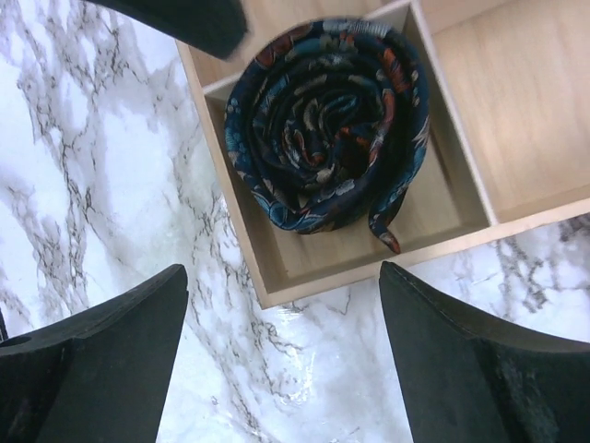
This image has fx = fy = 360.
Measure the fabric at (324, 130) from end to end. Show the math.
Physical size: about 8.9 cm
Edge pixels: (304, 233), (347, 19)
Apparent size = sqrt((347 - 304)^2 + (233 - 19)^2) = 218 px
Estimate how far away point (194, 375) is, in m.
0.24
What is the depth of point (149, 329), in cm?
11.0
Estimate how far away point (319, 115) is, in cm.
17.6
